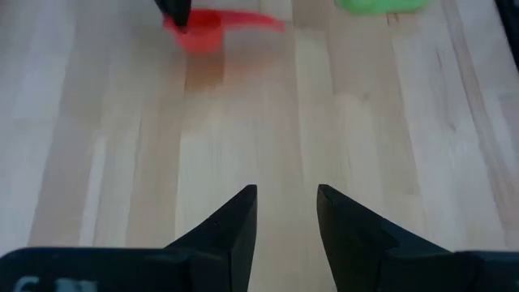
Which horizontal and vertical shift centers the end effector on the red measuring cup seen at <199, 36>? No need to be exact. left 3 inches, then up 3 inches
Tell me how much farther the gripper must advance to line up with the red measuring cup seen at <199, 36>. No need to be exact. 10 inches
